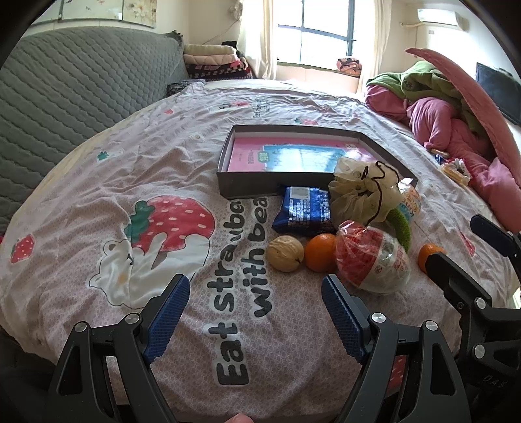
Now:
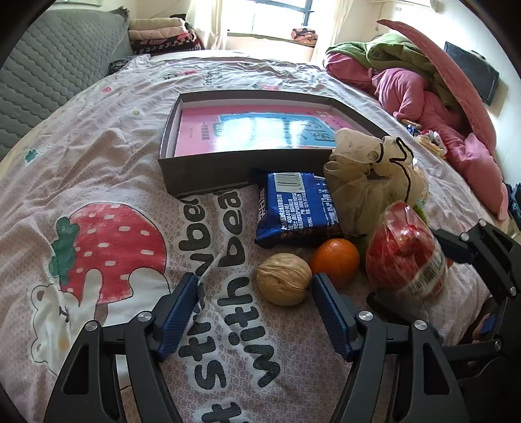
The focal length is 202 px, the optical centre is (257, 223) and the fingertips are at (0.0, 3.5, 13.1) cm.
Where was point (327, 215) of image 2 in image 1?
[322, 214]
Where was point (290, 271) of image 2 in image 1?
[285, 246]
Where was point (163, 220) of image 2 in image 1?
[216, 209]
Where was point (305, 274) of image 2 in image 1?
[295, 249]
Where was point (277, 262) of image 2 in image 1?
[279, 240]
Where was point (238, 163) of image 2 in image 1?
[270, 179]
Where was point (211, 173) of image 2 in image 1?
[249, 184]
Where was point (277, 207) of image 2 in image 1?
[288, 207]
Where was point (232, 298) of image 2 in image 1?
[251, 260]
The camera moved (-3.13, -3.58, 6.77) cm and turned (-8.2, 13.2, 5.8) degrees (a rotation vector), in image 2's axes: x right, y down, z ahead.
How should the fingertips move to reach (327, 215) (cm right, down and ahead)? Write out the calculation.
In image 1: (322, 214)
Lens distortion: small
Corrected for the turn = (322, 214) rotated by (8.2, -13.2, -5.8) degrees = (271, 182)
Parallax in x = 271 - 327 = -56 px
Pixels from centre = 271 - 257 = 14 px
Depth = (focal length × move right - pixels from centre × move ahead) / parallax = (202 × (-3.13) - 14 × 6.77) / (-56) = (-632.26 - 94.78) / (-56) = -727.04 / (-56) = 13.0 cm
Right of the camera ≈ 4.7 cm
Down from the camera ≈ -0.5 cm
From the fingertips = (right, down, depth) - fingertips = (4.7, -0.5, 13.0) - (0.0, 3.5, 13.1) = (4.7, -4.0, -0.1) cm
Between the fingers? no
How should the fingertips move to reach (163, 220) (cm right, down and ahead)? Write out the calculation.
In image 1: (216, 209)
Lens distortion: small
Corrected for the turn = (216, 209) rotated by (8.2, -13.2, -5.8) degrees = (160, 184)
Parallax in y = 184 - 220 = -36 px
Pixels from centre = 184 - 223 = -39 px
Depth = (focal length × move down - pixels from centre × move ahead) / parallax = (202 × (-3.58) - (-39) × 6.77) / (-36) = (-723.16 - (-264.03)) / (-36) = -459.13 / (-36) = 12.8 cm
Right of the camera ≈ -6.4 cm
Down from the camera ≈ -0.2 cm
From the fingertips = (right, down, depth) - fingertips = (-6.4, -0.2, 12.8) - (0.0, 3.5, 13.1) = (-6.4, -3.7, -0.3) cm
Between the fingers? no
